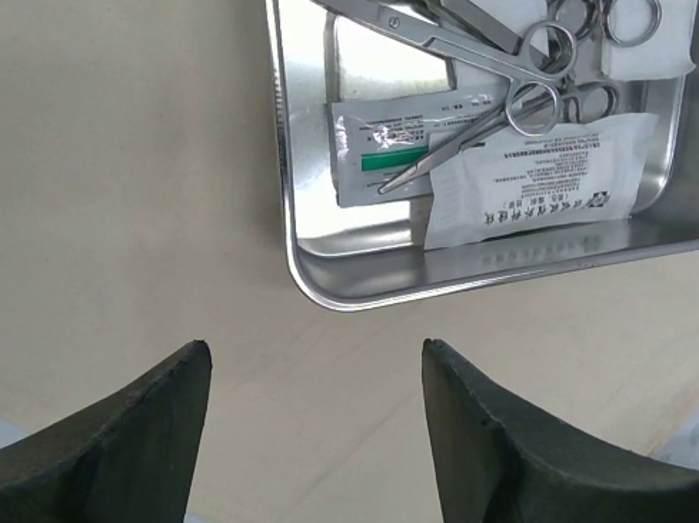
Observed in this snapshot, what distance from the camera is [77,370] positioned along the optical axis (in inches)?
9.84

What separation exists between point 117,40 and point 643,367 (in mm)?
355

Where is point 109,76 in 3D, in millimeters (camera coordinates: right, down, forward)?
(-93, -72, 214)

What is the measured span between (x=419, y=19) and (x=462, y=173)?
0.07m

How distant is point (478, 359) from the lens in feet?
1.04

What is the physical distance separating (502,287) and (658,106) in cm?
12.8

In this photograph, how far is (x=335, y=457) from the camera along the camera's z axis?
31.0 centimetres

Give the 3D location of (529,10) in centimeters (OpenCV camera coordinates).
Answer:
(8.2, -11.4, 25.1)

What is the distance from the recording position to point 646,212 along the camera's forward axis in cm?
31.6

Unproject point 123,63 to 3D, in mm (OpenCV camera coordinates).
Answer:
(-88, -77, 214)

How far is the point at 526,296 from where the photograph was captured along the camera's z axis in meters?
0.31

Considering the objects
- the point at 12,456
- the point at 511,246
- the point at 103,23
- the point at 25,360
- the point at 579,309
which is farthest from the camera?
the point at 579,309

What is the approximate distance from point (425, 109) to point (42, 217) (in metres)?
0.17

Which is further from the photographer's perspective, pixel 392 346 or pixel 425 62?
pixel 392 346

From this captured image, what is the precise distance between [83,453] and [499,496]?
6.0cm

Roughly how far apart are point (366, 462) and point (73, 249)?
193 millimetres

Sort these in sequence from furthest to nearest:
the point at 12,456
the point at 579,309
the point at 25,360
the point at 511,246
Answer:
the point at 579,309 > the point at 511,246 > the point at 25,360 > the point at 12,456

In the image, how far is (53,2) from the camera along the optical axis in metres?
0.20

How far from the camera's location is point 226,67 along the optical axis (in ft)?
0.74

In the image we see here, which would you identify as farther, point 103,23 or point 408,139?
point 408,139

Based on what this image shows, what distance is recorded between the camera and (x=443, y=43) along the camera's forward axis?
24.3cm

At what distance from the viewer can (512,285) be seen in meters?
0.31

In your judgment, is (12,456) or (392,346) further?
(392,346)
